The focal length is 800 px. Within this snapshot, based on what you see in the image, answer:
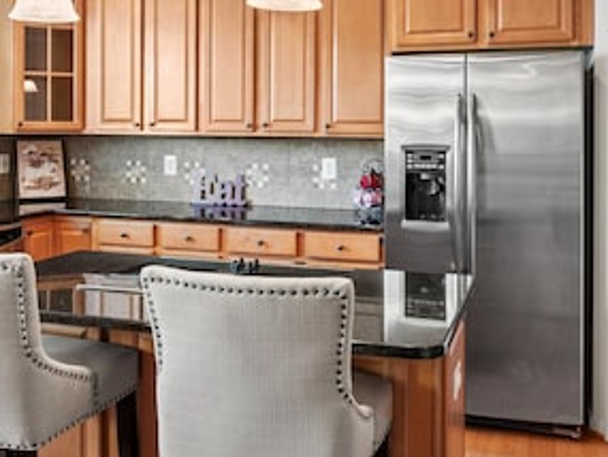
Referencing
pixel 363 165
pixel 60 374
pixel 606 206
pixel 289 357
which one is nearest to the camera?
pixel 289 357

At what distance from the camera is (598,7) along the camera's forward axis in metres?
3.64

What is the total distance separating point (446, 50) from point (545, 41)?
0.47 meters

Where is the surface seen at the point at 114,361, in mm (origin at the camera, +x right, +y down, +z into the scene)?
(-516, 359, 2203)

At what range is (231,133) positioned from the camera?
4.72 metres

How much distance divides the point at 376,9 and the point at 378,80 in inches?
15.2

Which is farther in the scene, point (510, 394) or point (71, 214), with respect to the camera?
point (71, 214)

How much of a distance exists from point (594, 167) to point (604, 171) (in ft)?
0.24

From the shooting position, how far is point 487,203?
380cm

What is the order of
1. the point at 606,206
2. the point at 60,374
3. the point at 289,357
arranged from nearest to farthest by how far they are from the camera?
1. the point at 289,357
2. the point at 60,374
3. the point at 606,206

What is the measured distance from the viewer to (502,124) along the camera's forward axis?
12.3 feet

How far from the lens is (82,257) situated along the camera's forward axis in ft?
9.74

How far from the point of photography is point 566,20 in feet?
12.4

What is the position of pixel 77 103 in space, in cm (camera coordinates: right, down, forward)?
(-142, -79, 500)

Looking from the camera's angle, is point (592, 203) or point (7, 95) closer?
point (592, 203)

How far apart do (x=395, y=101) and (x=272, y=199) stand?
134 centimetres

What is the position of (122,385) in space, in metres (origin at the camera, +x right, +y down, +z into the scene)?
(-0.49, 0.43, 2.22)

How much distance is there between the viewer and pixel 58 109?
496 cm

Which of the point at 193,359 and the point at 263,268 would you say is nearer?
the point at 193,359

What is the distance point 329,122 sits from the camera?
448cm

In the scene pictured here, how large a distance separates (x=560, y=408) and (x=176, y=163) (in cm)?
279

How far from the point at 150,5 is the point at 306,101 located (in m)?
1.17

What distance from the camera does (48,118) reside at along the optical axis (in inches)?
194
